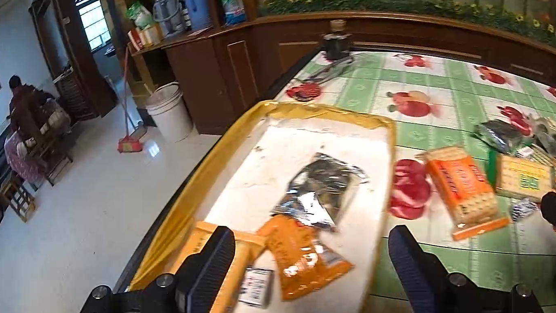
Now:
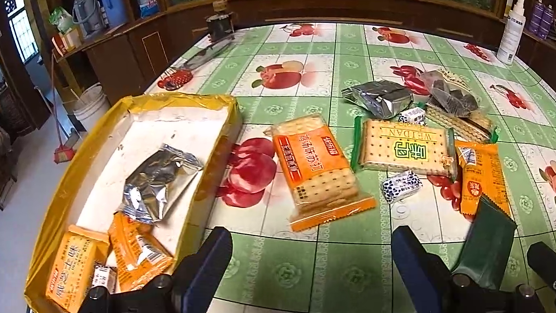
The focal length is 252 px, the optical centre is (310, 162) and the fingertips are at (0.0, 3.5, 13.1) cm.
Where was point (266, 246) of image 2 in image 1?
[433, 253]
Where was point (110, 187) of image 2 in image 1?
[251, 188]
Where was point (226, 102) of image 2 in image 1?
[384, 123]
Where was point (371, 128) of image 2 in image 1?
[503, 161]
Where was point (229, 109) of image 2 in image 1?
[388, 130]
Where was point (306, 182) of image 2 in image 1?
[465, 201]
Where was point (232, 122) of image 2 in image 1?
[395, 143]
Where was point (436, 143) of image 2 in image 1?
[545, 177]
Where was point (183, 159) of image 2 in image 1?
[352, 171]
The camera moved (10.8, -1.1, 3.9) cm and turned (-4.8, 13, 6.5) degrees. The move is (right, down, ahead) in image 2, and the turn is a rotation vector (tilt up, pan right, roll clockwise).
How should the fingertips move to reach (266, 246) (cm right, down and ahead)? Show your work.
Same point in image 1: (433, 253)
Lens distortion: too large to triangulate
Depth by eye ≈ 19.1 cm
Right of the camera ≈ -3.6 cm
Down from the camera ≈ 6.7 cm
Offset = (right, down, depth) − fingertips = (-3.6, 6.7, 19.1) − (0.0, 3.5, 13.1) = (-3.6, 3.2, 6.0) cm
Between the fingers? no
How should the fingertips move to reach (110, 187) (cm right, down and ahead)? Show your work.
Same point in image 1: (251, 188)
Lens distortion: too large to triangulate
Depth by eye ≈ 22.5 cm
Right of the camera ≈ -23.5 cm
Down from the camera ≈ 2.9 cm
Offset = (right, down, depth) − fingertips = (-23.5, 2.9, 22.5) − (0.0, 3.5, 13.1) = (-23.5, -0.6, 9.4) cm
Between the fingers? no
